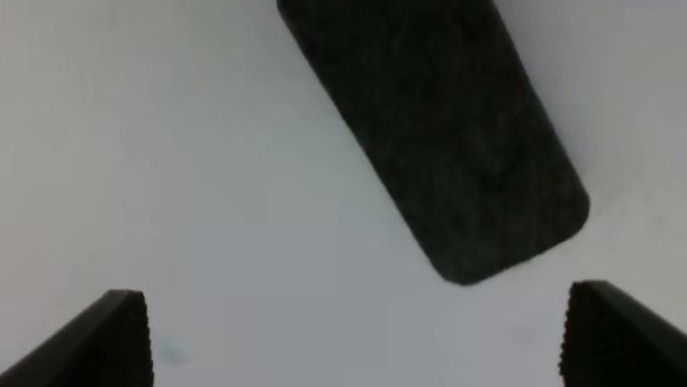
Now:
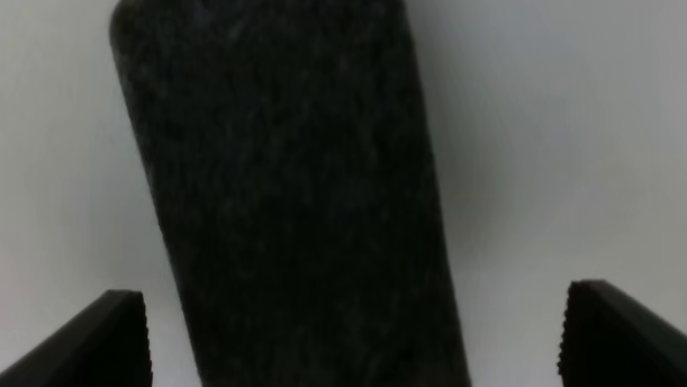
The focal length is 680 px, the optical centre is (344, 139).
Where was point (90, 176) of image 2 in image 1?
[327, 125]
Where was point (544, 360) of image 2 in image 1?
[657, 163]
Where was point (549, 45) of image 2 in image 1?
out of view
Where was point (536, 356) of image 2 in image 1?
[650, 161]
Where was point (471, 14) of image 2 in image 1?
out of view
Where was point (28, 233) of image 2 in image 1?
[304, 165]
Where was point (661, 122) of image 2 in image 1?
out of view
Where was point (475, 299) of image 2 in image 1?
[592, 135]
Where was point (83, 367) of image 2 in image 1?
on the gripper
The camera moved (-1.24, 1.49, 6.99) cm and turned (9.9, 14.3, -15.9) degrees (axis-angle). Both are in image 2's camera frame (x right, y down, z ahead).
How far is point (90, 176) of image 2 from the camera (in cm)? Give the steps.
In image 1: (327, 125)
Lens distortion: small
Without the rotation = (327, 125) rotated by (-9.9, -14.3, 15.9) degrees = (141, 215)
Shift in x = 141 − 90 = 51 px
Pixels from centre = 141 − 344 = -203 px
Depth = (focal length × move right − pixels from centre × move ahead) ÷ shift = (680 × (-1.24) − (-203) × 6.99) ÷ 51 = (-843.2 − (-1418.97)) ÷ 51 = 575.77 ÷ 51 = 11.3 cm
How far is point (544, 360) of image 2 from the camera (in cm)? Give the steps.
In image 1: (657, 163)
Lens distortion: small
Without the rotation = (657, 163) rotated by (-9.9, -14.3, 15.9) degrees = (444, 334)
Shift in x = 444 − 544 = -100 px
Pixels from centre = 444 − 344 = 100 px
Depth = (focal length × move right − pixels from centre × move ahead) ÷ shift = (680 × (-1.24) − 100 × 6.99) ÷ (-100) = (-843.2 − 699) ÷ (-100) = -1542.2 ÷ (-100) = 15.4 cm
